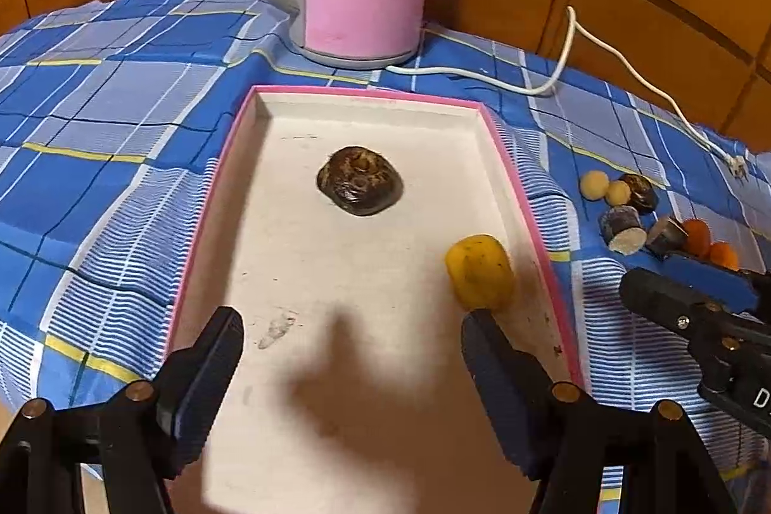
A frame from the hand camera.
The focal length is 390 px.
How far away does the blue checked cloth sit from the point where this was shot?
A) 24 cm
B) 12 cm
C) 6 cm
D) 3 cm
A) 24 cm
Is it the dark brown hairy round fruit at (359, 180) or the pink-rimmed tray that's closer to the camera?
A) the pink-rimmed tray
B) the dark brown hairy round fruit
A) the pink-rimmed tray
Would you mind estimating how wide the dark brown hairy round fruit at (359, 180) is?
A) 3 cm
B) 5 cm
B) 5 cm
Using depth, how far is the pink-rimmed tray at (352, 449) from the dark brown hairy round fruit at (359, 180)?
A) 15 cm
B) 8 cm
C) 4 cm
A) 15 cm
